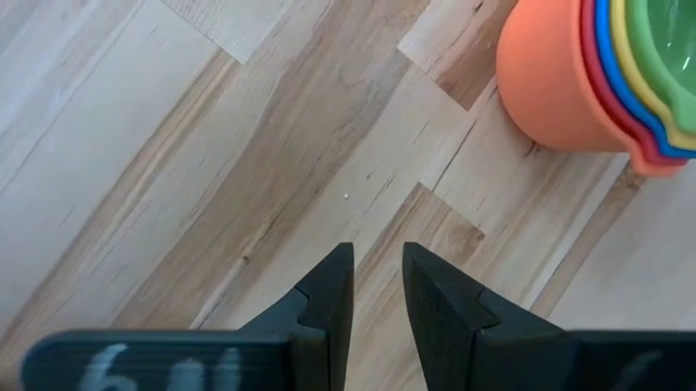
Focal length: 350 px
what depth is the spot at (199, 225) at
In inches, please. Around 5.6 inches.
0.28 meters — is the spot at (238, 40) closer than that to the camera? Yep.
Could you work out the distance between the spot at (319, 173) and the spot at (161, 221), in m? Close to 0.065 meters.
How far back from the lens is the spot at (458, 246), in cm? Maybe 16.6 centimeters.
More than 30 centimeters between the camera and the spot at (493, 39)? Nope.
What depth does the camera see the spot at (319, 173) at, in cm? I'd say 15.0 centimeters.
